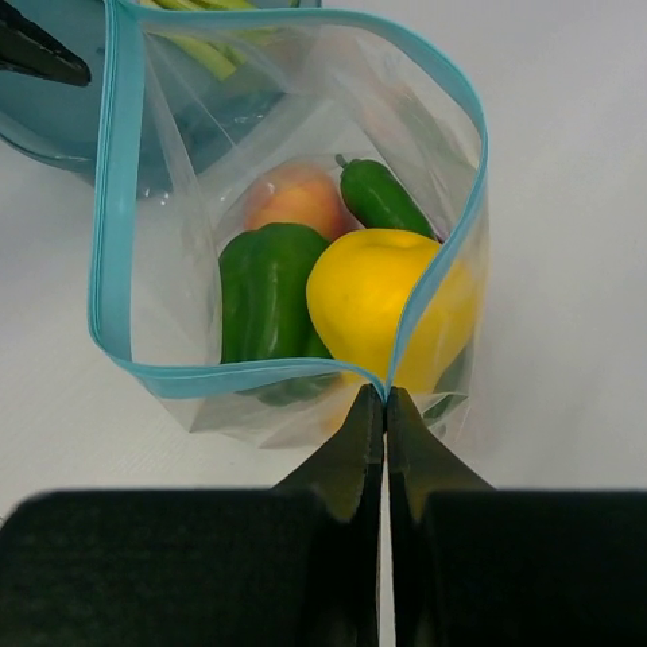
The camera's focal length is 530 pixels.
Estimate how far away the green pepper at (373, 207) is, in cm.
29.0
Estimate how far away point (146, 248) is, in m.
0.376
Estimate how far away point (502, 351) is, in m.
0.369
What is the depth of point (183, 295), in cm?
36.6
